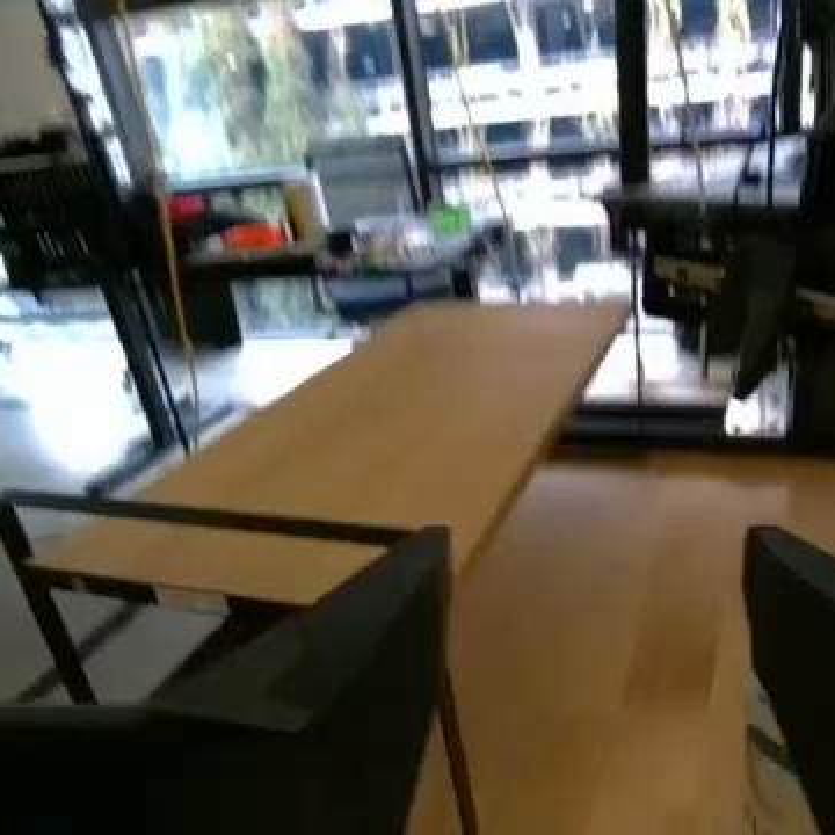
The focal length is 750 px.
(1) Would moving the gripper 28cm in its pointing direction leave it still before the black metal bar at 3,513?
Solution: No.
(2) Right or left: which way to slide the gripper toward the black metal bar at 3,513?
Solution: Left.
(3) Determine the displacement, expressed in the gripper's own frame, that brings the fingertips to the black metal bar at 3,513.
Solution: Left 23.2cm, down 8.7cm and forward 18.6cm.
